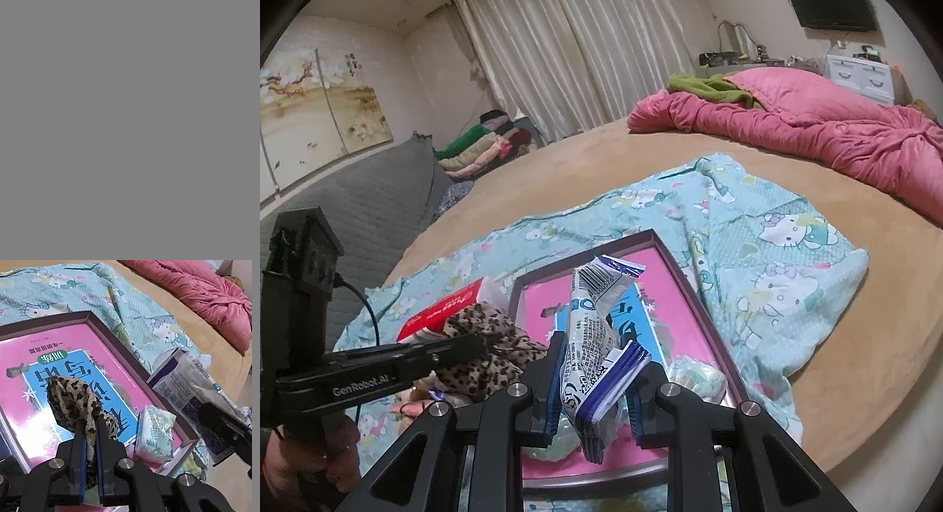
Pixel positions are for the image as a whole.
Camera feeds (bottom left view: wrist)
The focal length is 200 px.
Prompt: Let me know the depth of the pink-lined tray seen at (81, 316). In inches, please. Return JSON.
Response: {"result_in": 13.5}

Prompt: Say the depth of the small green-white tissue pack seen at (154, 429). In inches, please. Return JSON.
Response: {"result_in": 10.2}

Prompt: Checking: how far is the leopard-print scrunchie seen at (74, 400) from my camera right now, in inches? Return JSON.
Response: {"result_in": 4.8}

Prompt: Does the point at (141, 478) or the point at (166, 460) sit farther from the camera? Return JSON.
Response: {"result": "point at (166, 460)"}

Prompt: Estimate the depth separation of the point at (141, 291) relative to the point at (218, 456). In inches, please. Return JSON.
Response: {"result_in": 16.8}

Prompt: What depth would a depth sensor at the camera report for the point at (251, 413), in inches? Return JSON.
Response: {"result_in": 5.7}

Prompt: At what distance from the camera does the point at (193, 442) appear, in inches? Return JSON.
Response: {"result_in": 11.0}

